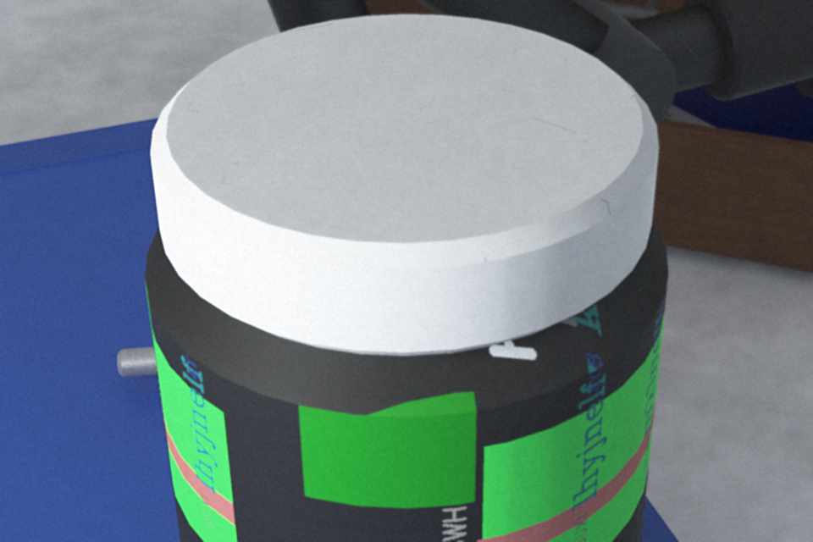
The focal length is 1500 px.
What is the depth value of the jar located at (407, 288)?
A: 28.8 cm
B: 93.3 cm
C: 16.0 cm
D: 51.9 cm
C
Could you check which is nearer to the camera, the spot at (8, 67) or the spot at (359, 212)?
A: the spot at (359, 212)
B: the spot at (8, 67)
A
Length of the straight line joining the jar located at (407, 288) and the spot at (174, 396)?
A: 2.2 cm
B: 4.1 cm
B
